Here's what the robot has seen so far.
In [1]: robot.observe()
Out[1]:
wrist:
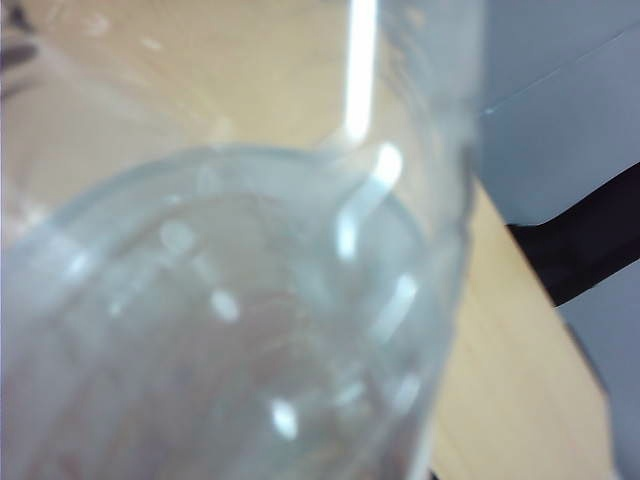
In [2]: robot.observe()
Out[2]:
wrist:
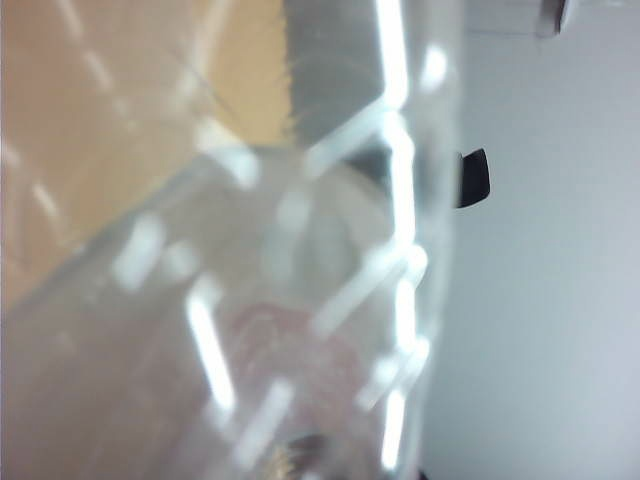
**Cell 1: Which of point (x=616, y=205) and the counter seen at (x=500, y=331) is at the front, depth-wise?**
counter seen at (x=500, y=331)

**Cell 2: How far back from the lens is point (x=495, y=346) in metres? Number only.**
1.70

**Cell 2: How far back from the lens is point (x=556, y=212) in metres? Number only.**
1.60

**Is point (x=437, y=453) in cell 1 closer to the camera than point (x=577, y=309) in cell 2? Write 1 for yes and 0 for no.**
1

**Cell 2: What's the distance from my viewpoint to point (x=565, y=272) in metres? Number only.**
1.61

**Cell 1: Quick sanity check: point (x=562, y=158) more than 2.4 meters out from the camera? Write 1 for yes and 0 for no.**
0

